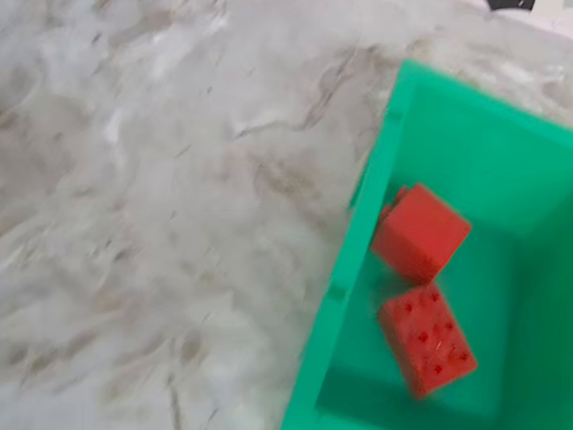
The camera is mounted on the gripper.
Tell me how wide the red lego at (426, 338) is. In cm, please. Tell me briefly.
Looks like 3.5 centimetres.
how far is the red lego at (426, 338) from the green bin at (533, 382) in real life
In cm, please. Tell me briefly.
Estimated: 5.5 centimetres.
